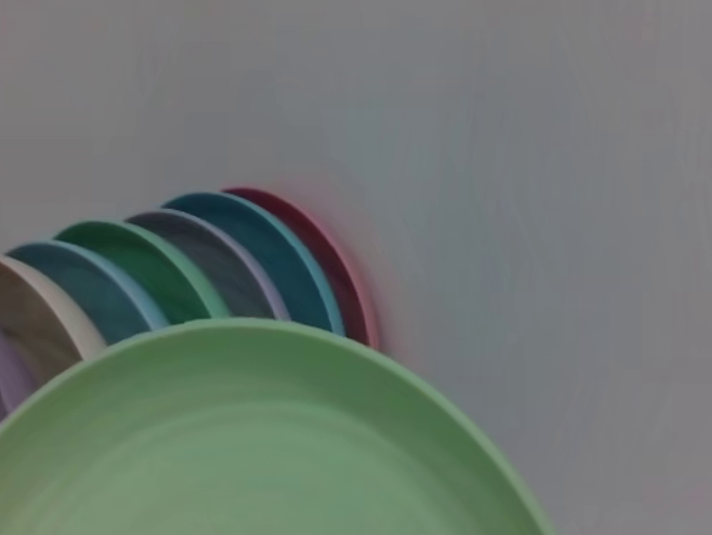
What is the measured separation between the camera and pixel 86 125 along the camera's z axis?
1.846ft

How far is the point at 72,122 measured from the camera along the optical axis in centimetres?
56.9

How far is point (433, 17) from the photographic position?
1.315ft

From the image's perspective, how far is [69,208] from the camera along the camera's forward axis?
23.74 inches

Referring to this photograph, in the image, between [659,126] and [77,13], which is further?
[77,13]

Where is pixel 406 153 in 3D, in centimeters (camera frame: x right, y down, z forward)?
(2.6, -5.7, 43.6)

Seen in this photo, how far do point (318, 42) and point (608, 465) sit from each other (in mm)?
259

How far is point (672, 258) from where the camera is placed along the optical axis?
14.93 inches

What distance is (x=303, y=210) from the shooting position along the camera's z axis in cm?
48.2

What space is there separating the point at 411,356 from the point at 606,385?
0.111 m

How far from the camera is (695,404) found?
0.396 m

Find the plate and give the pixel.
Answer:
(238, 484)

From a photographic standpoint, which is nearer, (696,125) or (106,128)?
(696,125)

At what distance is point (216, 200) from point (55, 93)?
178 mm

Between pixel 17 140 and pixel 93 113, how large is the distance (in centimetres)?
8.4

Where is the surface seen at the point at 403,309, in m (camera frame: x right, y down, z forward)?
(0.026, 0.023, 0.473)

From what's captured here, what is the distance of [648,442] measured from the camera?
0.416m

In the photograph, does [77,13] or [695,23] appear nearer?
[695,23]
